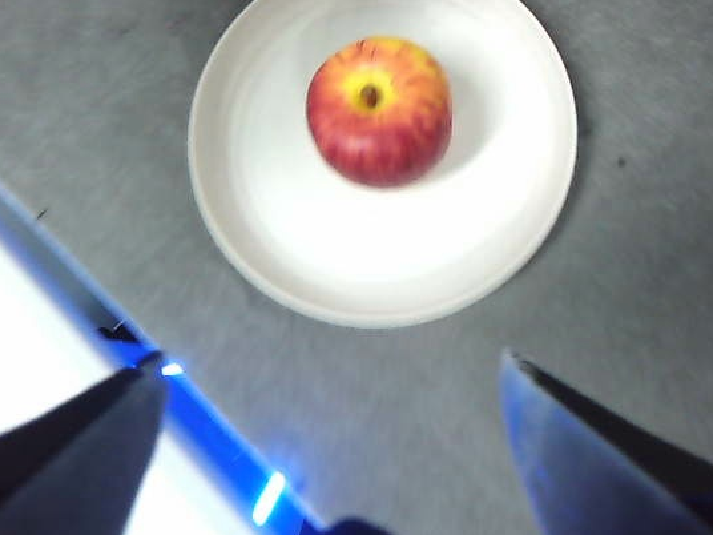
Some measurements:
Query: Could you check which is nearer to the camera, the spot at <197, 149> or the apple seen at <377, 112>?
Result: The apple seen at <377, 112>.
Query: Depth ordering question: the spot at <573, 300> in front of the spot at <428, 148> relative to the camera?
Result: No.
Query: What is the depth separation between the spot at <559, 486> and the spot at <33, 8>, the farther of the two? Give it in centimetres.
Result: 24.3 centimeters.
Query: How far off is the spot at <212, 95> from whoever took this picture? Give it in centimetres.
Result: 32.4 centimeters.
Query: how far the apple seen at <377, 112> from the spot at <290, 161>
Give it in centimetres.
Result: 8.2 centimeters.
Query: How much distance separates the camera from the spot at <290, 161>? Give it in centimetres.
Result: 33.4 centimeters.
